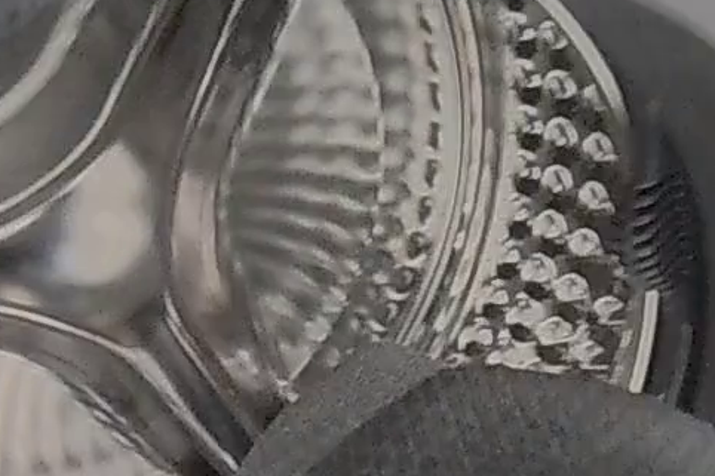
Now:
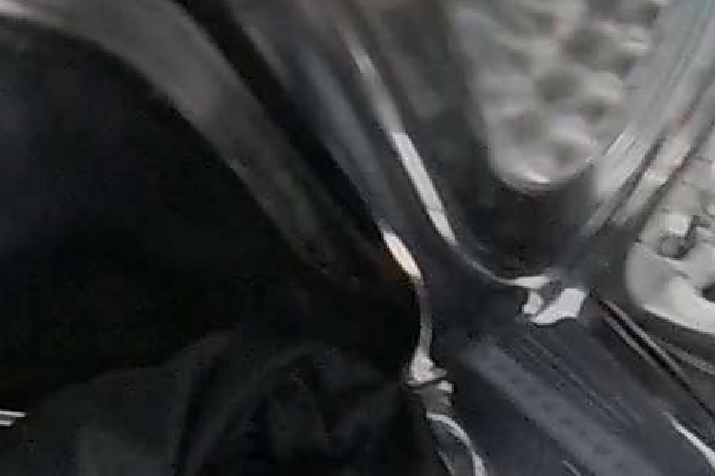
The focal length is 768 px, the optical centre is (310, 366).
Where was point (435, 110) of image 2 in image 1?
[248, 376]
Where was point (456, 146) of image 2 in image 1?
[262, 394]
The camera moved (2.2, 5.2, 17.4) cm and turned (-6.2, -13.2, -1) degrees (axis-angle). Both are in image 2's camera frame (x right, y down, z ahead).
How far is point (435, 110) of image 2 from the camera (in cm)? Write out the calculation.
In image 1: (248, 376)
Lens distortion: too large to triangulate
Depth: about 27.3 cm
